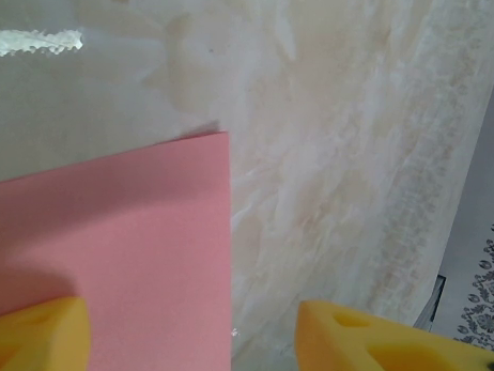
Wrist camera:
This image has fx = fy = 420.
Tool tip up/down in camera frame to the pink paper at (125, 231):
up
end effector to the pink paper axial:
0.5 inches
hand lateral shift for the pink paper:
left by 0.6 inches
